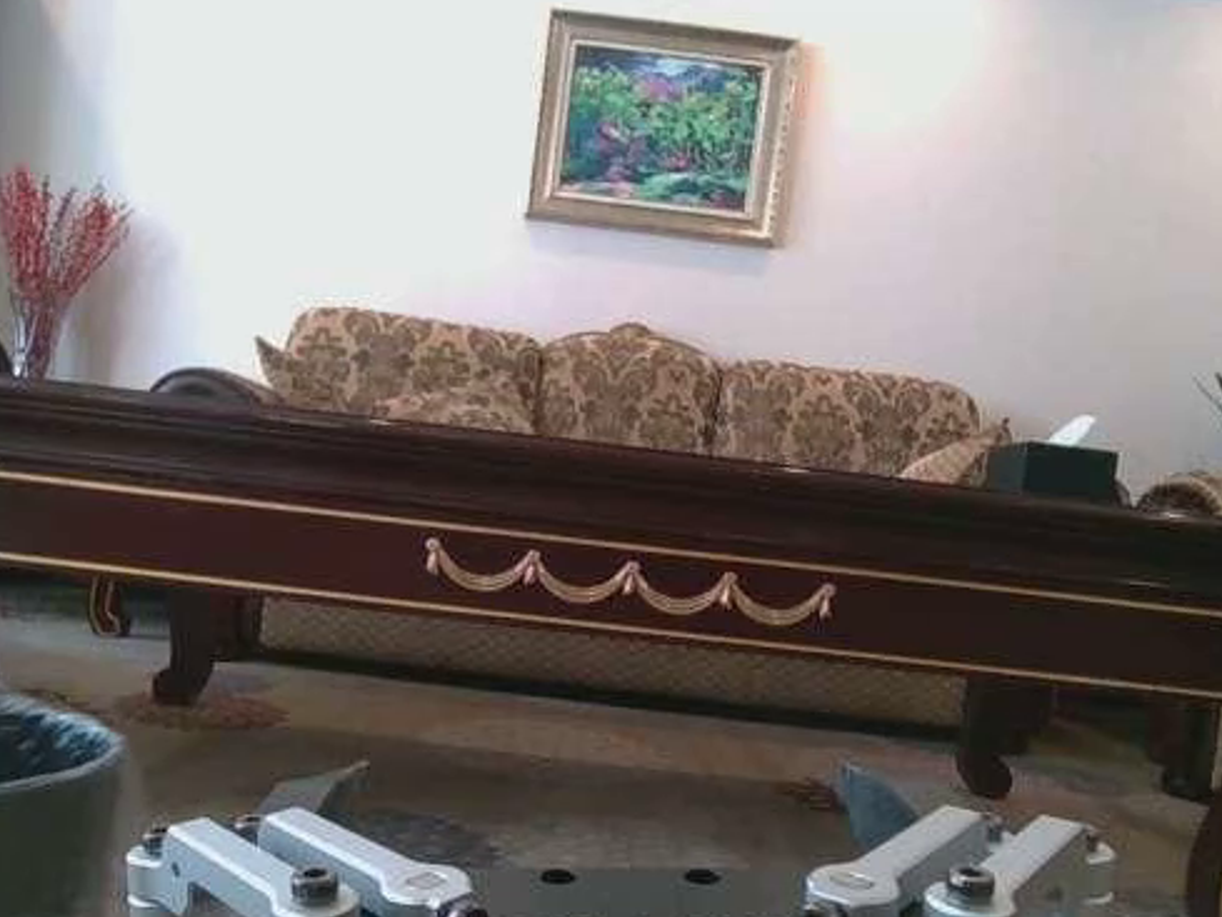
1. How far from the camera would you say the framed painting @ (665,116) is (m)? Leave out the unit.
3.09
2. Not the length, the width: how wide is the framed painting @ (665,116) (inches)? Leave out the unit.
31
